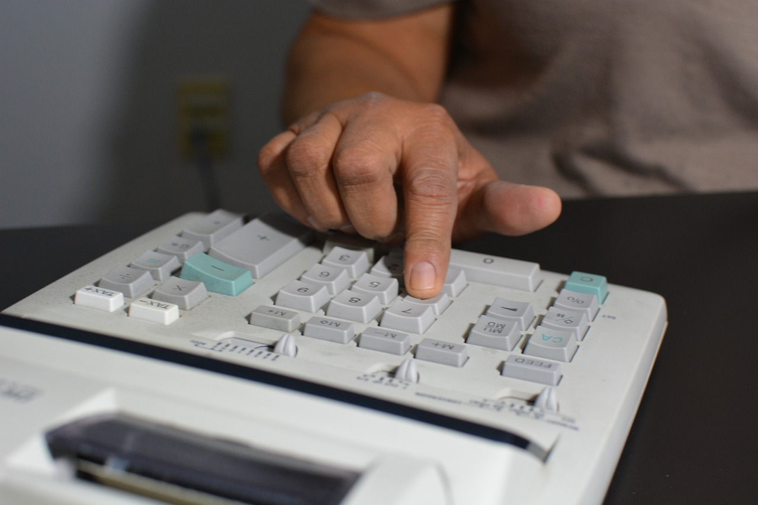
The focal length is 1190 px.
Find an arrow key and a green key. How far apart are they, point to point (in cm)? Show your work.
Arrow key: at (511, 312), depth ≈ 35.5 cm
Green key: at (217, 274), depth ≈ 37.3 cm
Difference across the image ≈ 9.1 cm
Depth difference = 37.3 - 35.5 = 1.8 cm
Distance = √(difference across the image² + depth difference²) = √(9.1² + 1.8²) = 9.3 cm
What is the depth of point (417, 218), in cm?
39.8
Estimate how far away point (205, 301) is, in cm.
36.6
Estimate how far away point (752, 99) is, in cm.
54.5
